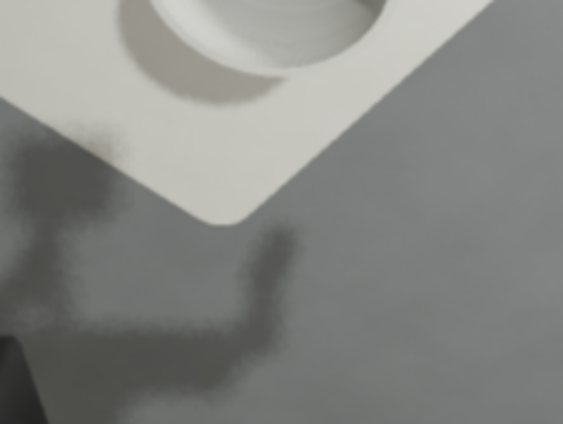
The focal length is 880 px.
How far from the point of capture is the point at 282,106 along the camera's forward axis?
0.396 m

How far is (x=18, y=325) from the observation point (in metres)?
0.530

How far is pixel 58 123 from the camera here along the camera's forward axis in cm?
42.0

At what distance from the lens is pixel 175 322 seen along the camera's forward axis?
512mm

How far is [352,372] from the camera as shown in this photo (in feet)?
1.721

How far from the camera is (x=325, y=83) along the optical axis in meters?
0.384

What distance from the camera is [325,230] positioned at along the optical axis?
448mm
